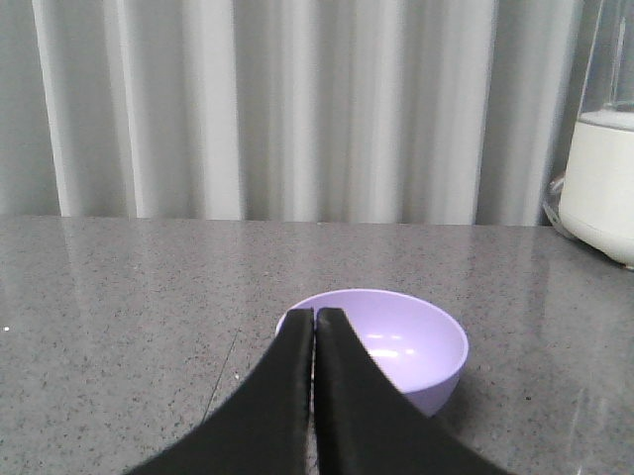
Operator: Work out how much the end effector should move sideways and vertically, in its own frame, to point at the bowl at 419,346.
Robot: 8.2 centimetres to the right; 15.6 centimetres down.
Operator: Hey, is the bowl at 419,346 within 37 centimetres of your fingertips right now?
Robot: Yes.
